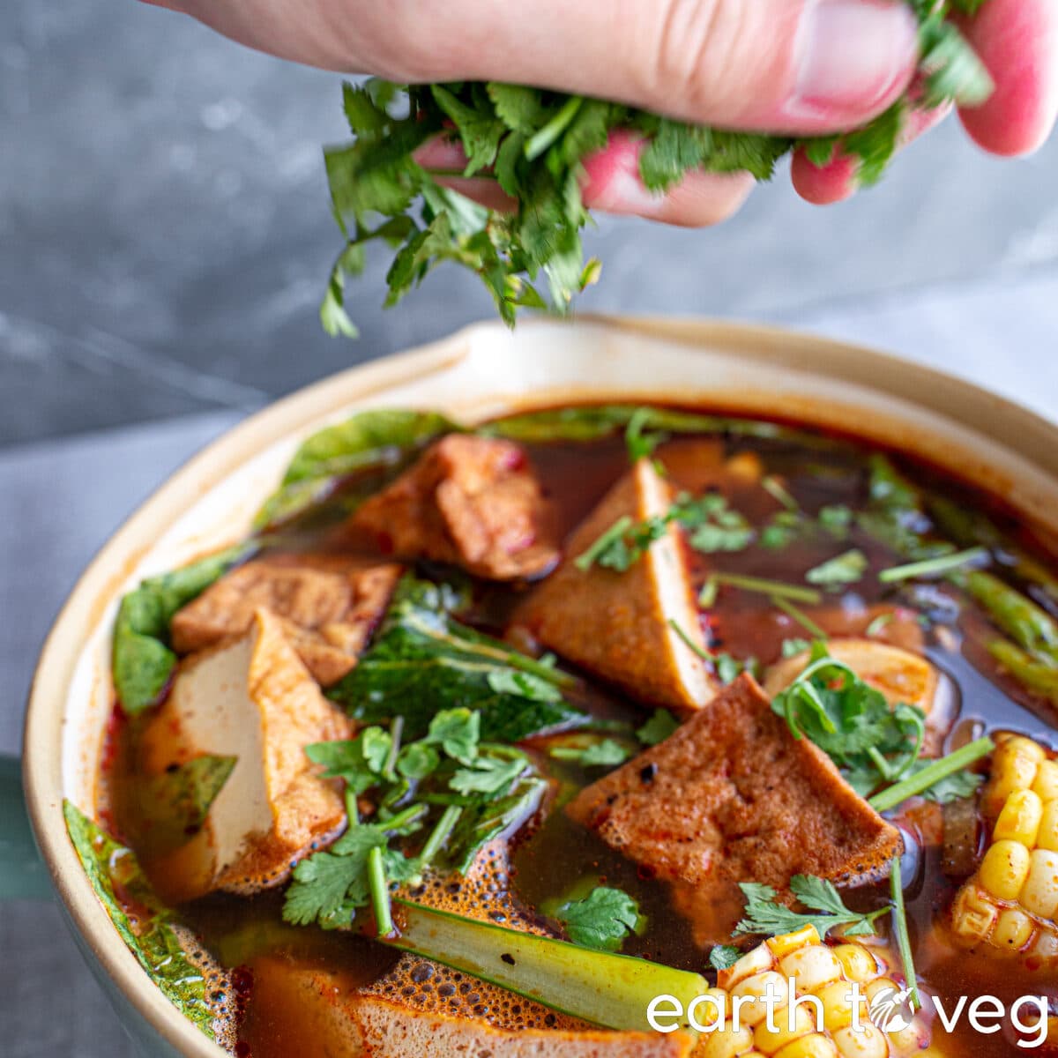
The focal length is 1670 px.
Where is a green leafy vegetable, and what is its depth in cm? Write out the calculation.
Location: (554, 169)
Edges: (337, 217), (987, 79)
Size in pixels = √((987 - 337)² + (217 - 79)²) = 664 px
Physical size ≈ 9.9 cm
Distance = focal length × physical size / size in pixels = 1670 × 9.9 / 664 = 24.9 cm
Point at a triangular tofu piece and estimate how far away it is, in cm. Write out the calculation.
Location: (737, 804)
Edges: (585, 788), (896, 830)
Size in pixels = √((896 - 585)² + (830 - 788)²) = 314 px
Physical size ≈ 5.2 cm
Distance = focal length × physical size / size in pixels = 1670 × 5.2 / 314 = 27.7 cm
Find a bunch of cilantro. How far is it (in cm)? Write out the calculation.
Location: (409, 813)
Edges: (282, 912), (513, 747)
Size in pixels = √((513 - 282)² + (912 - 747)²) = 284 px
Physical size ≈ 4.8 cm
Distance = focal length × physical size / size in pixels = 1670 × 4.8 / 284 = 28.2 cm
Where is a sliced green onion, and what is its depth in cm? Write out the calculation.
Location: (546, 966)
Edges: (400, 927), (689, 1004)
Size in pixels = √((689 - 400)² + (1004 - 927)²) = 299 px
Physical size ≈ 4.6 cm
Distance = focal length × physical size / size in pixels = 1670 × 4.6 / 299 = 25.7 cm
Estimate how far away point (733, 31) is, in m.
0.22
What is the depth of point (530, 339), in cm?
36.8
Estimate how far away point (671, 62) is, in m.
0.23
